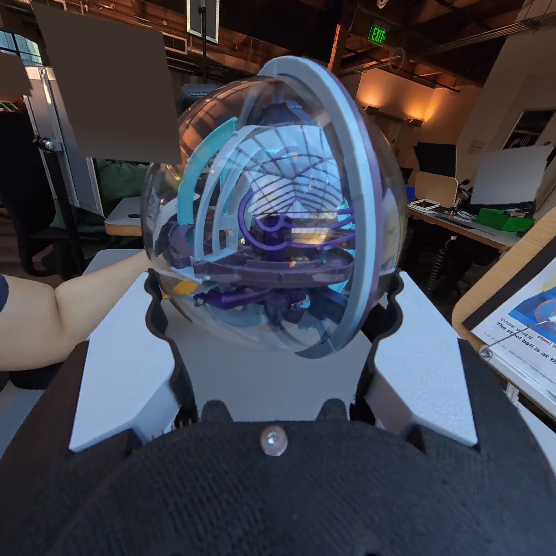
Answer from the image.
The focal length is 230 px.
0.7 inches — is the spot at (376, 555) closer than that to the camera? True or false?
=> false
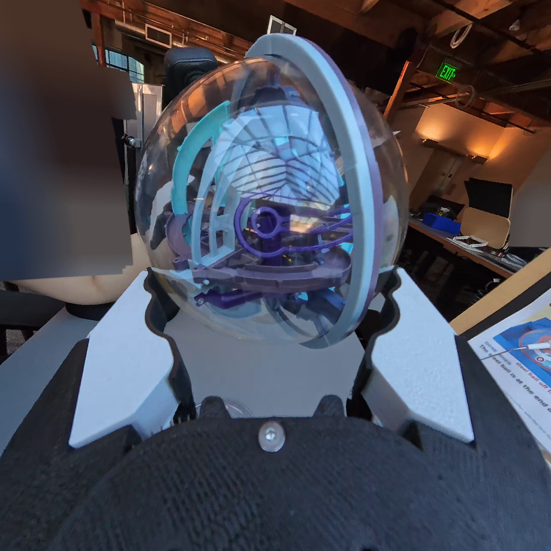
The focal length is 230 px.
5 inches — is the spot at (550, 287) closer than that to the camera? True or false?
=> false
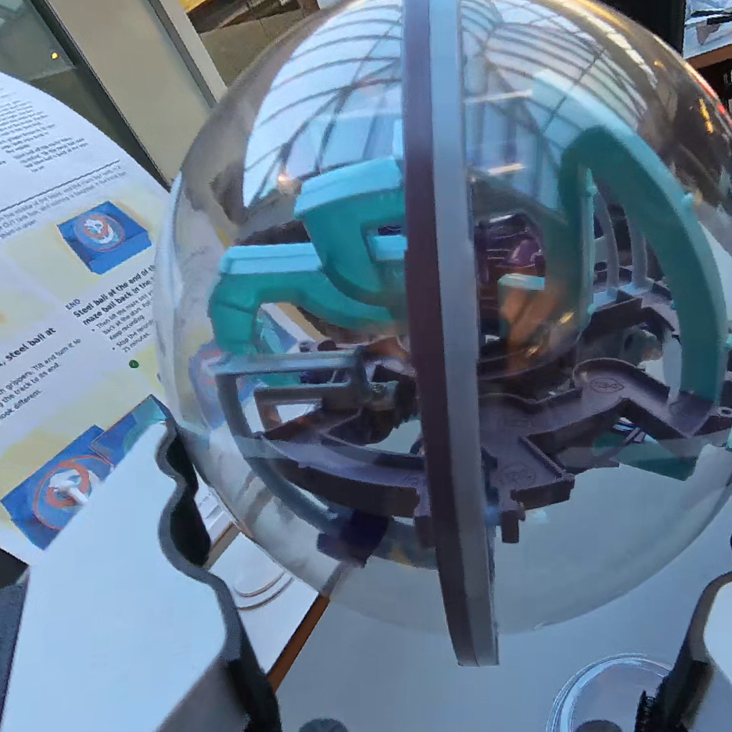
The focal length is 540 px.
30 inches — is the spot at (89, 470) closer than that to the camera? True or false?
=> true
